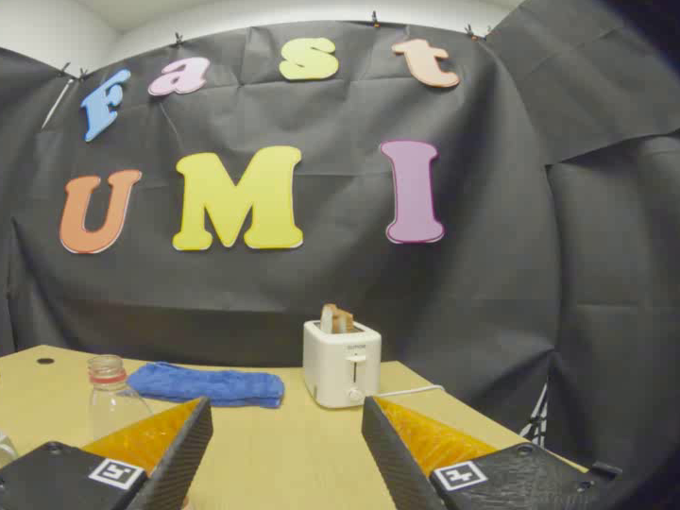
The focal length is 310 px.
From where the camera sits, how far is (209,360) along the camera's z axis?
29.05 inches

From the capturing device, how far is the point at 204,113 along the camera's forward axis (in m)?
0.798

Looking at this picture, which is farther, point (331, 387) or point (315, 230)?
point (315, 230)

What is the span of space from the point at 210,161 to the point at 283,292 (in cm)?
46.1

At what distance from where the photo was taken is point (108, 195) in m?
0.732

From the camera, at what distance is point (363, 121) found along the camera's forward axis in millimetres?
815

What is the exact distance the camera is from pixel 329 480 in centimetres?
29.4

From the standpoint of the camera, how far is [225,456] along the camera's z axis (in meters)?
0.323

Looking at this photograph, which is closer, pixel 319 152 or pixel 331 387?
pixel 331 387

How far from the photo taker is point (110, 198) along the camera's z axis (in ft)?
2.407

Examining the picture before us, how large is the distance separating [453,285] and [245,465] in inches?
26.44

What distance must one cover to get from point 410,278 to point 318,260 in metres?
0.240

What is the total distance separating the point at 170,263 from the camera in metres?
0.744

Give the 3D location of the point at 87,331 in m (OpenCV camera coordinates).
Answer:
(-0.723, 0.231, 0.656)

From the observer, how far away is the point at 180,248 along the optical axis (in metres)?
0.757

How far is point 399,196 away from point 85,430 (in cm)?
89.2

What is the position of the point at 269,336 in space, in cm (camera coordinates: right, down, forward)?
(-17.7, 23.6, 76.1)

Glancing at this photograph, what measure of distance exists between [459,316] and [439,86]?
2.551 ft

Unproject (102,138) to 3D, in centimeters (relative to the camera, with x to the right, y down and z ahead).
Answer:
(-74.6, -47.9, 74.3)

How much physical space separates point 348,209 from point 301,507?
2.354 feet

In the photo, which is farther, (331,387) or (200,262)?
(200,262)
